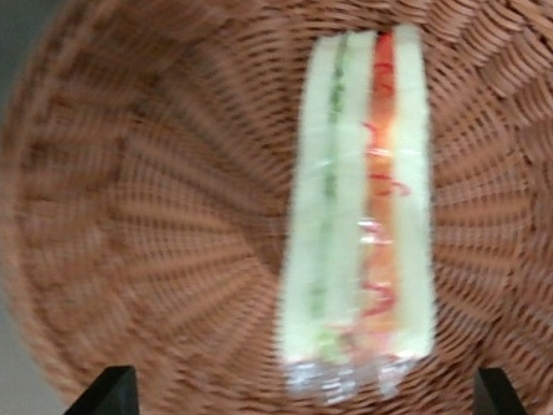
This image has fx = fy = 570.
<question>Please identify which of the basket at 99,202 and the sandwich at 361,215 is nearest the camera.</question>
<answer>The nearer one is the sandwich.</answer>
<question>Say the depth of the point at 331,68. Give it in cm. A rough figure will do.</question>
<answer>Around 24 centimetres.</answer>
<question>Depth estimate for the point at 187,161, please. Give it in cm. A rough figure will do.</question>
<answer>It's 30 centimetres away.</answer>
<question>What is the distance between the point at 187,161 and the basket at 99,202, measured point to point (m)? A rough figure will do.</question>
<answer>About 0.05 metres, straight-line.</answer>
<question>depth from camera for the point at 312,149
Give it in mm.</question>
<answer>Approximately 221 millimetres.</answer>
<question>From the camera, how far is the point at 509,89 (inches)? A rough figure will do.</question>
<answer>Estimated at 10 inches.</answer>
